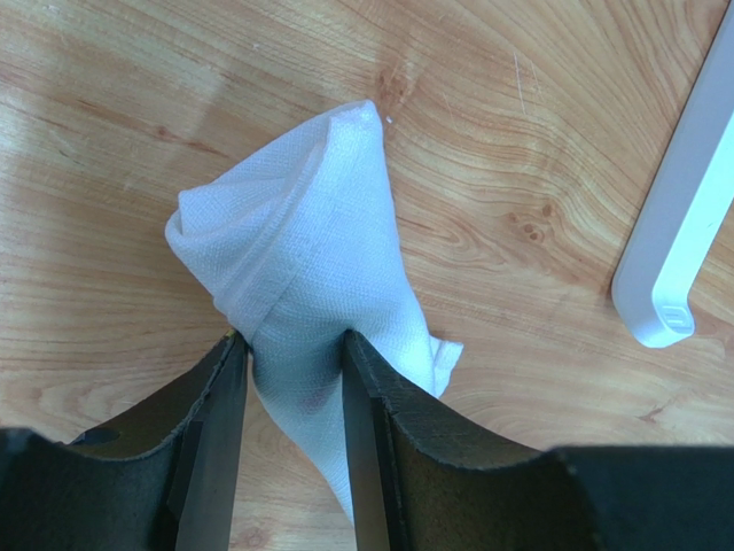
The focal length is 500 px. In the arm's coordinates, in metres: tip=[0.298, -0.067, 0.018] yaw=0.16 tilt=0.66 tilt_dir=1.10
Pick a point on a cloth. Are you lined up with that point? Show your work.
Cloth: at (281, 234)
Spot straight below the gripper: (294, 341)
Gap right in the picture ≈ -0.010 m
Gap up in the picture ≈ 0.038 m
Picture right, in the arm's axes = (cos(yaw), sin(yaw)) = (cos(0.16), sin(0.16)) = (0.987, 0.159)
Picture up, in the arm's axes = (-sin(yaw), cos(yaw)) = (-0.159, 0.987)
Move = gap right × picture right + gap up × picture up = -0.010 × (0.987, 0.159) + 0.038 × (-0.159, 0.987) = (-0.016, 0.036) m
Goal = tip + move = (0.298, -0.067) + (-0.016, 0.036) = (0.282, -0.031) m
Length of the move = √((-0.016)² + 0.036²) = 0.039 m
Lined up (within 0.02 m)? 0.039 ≥ 0.02, so no
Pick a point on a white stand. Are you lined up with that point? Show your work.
White stand: at (733, 102)
Spot straight below the gripper: (294, 341)
Gap right in the picture ≈ 0.191 m
Gap up in the picture ≈ 0.068 m
Picture right, in the arm's axes = (cos(yaw), sin(yaw)) = (cos(0.16), sin(0.16)) = (0.987, 0.159)
Picture up, in the arm's axes = (-sin(yaw), cos(yaw)) = (-0.159, 0.987)
Move = gap right × picture right + gap up × picture up = 0.191 × (0.987, 0.159) + 0.068 × (-0.159, 0.987) = (0.178, 0.097) m
Goal = tip + move = (0.298, -0.067) + (0.178, 0.097) = (0.476, 0.030) m
Length of the move = √(0.178² + 0.097²) = 0.203 m
Lined up (within 0.02 m)? 0.203 ≥ 0.02, so no
